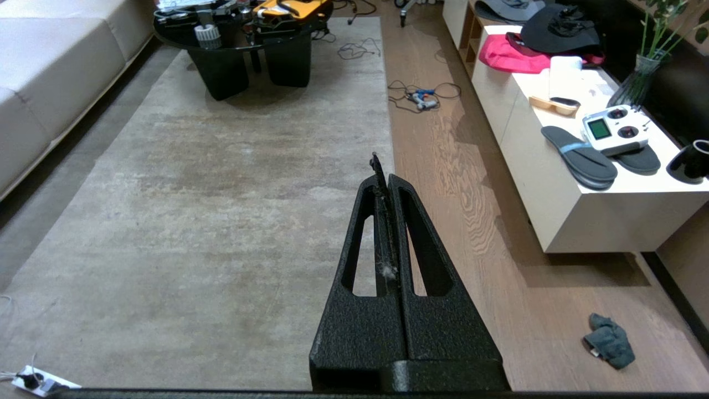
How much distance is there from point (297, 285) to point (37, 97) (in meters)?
1.421

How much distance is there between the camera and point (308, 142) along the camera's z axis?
5.873 ft

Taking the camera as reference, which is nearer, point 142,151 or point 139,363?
point 139,363

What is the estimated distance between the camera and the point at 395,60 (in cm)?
234.9

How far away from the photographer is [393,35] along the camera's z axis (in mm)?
2584

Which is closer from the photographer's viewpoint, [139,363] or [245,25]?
[139,363]

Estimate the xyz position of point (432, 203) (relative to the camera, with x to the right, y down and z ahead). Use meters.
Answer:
(0.329, -0.015, 1.513)

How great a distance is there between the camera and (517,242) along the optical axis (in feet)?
4.504

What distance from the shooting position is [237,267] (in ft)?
4.319

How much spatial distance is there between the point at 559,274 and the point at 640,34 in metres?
0.879

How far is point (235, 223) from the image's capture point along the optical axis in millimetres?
1455

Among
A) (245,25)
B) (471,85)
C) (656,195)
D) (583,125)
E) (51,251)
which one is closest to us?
(656,195)

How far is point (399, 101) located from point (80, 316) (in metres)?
1.732

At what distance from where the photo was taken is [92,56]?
1831 millimetres

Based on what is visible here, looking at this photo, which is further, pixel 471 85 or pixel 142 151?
pixel 471 85

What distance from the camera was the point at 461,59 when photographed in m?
2.345

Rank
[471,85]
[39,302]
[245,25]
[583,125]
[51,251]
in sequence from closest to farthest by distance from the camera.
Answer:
[583,125], [39,302], [51,251], [245,25], [471,85]

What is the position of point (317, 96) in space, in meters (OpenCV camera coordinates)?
(-0.216, -0.636, 2.063)

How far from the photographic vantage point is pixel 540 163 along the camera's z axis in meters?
1.217

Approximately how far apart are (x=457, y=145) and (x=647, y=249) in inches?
34.19

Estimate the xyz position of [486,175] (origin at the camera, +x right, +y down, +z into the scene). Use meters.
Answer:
(0.598, -0.142, 1.622)

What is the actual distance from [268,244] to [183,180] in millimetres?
569

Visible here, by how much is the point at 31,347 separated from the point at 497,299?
1.525 m
